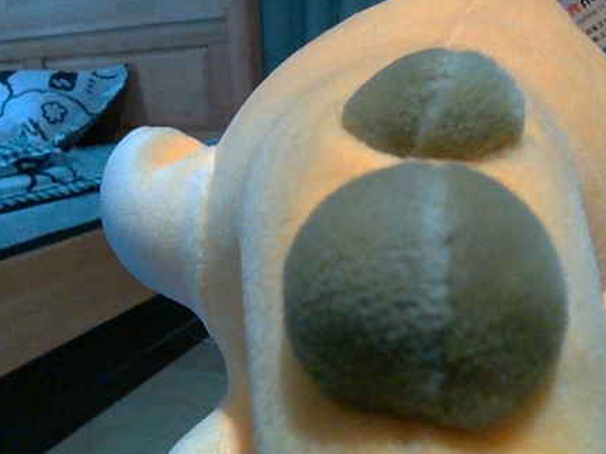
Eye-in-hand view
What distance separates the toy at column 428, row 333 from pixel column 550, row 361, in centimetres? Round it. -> It comes to 2 centimetres.
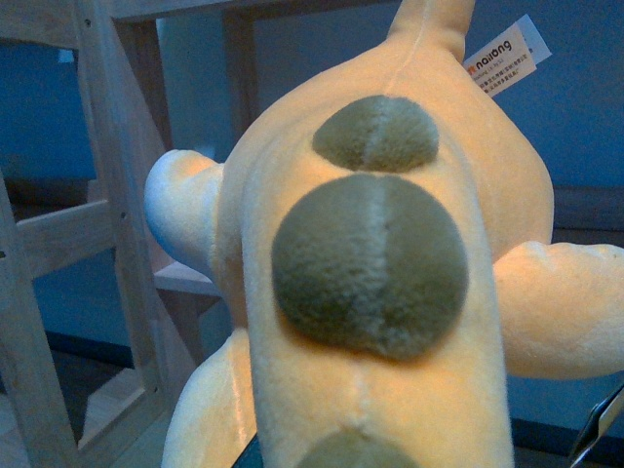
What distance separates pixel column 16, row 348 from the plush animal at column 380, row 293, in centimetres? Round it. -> It comes to 56 centimetres.
